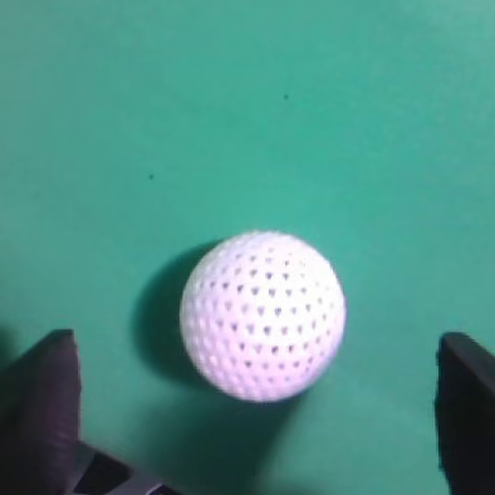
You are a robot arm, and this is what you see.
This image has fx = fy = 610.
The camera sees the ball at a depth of one hundred thirty-five millimetres.
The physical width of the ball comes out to thirty-eight millimetres.
